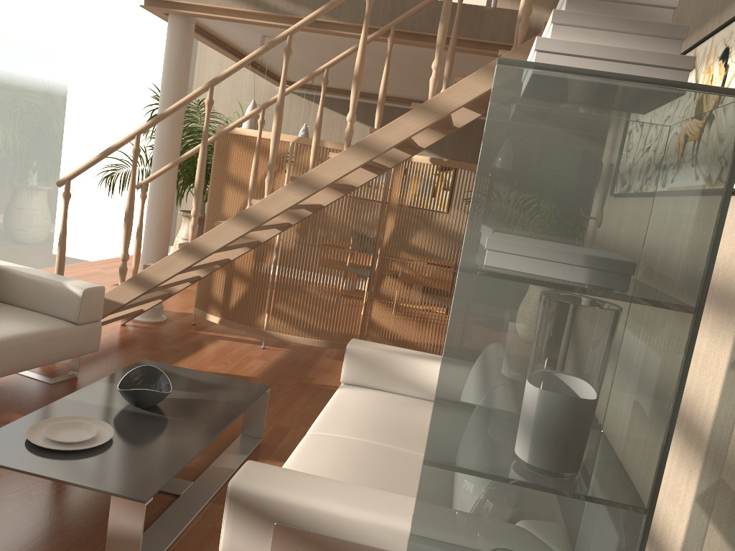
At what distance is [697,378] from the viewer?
1.59 metres

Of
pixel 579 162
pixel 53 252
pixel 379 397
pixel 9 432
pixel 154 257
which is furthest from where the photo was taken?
pixel 53 252

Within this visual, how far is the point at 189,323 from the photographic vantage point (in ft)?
17.5

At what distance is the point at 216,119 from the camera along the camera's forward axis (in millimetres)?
8340

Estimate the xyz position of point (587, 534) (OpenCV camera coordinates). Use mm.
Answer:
(344, 405, 995)

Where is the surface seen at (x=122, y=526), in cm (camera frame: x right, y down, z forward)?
(-78, 80, 202)

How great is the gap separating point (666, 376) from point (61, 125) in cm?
664

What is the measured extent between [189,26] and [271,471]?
4.14 metres

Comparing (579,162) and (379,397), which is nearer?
(579,162)

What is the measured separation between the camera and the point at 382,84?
4406 mm

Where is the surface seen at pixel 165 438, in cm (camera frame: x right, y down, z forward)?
(-78, 63, 246)

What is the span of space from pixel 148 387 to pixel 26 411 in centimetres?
82

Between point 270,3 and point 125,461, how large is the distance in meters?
3.53

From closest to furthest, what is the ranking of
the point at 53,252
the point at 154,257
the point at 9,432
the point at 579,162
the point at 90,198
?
the point at 579,162
the point at 9,432
the point at 154,257
the point at 53,252
the point at 90,198

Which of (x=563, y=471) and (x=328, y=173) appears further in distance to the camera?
(x=328, y=173)

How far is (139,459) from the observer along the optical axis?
2.26 meters

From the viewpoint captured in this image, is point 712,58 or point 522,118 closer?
point 522,118

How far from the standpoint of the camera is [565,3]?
3.24ft

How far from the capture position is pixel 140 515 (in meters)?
2.01

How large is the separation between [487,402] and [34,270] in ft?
11.3

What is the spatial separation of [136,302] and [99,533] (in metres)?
2.28

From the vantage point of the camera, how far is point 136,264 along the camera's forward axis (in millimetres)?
4862

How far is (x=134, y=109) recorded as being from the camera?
300 inches
